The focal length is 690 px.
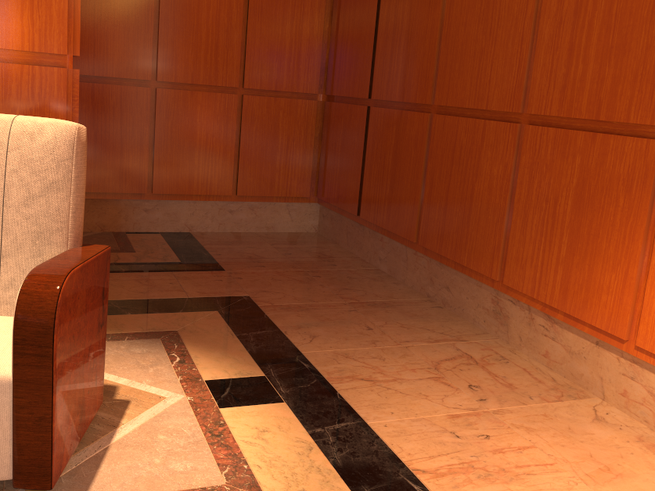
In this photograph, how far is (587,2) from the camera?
9.16 ft

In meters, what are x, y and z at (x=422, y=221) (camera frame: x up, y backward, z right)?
(0.14, -3.99, 0.54)

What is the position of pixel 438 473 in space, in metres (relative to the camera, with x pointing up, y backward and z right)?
(-0.70, -2.15, 0.34)

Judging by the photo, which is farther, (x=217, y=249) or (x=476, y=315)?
(x=217, y=249)

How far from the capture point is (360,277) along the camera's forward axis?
434 centimetres

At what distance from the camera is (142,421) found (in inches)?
90.4

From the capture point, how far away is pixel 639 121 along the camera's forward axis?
2.56 metres

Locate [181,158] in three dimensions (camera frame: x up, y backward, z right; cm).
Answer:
(63, -499, -106)

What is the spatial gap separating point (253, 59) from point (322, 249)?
1.48m

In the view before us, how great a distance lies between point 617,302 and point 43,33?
237cm

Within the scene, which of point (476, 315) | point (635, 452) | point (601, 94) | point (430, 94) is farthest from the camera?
point (430, 94)

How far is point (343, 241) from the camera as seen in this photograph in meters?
5.13

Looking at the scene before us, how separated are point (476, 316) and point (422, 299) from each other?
452 millimetres

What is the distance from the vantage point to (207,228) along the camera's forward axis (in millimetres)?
5232

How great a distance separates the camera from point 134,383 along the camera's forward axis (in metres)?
2.57

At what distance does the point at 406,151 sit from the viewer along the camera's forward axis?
13.6 feet

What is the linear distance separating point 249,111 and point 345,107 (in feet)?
2.37

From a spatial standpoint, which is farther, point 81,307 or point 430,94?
point 430,94

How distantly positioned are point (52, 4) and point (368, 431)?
1.91 metres

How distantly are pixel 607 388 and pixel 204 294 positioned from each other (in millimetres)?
2013

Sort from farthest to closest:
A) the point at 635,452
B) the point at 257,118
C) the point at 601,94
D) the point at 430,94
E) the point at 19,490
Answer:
the point at 257,118 → the point at 430,94 → the point at 601,94 → the point at 635,452 → the point at 19,490

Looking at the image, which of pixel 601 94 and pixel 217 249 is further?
pixel 217 249

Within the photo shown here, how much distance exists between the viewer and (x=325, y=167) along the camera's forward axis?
5290 millimetres
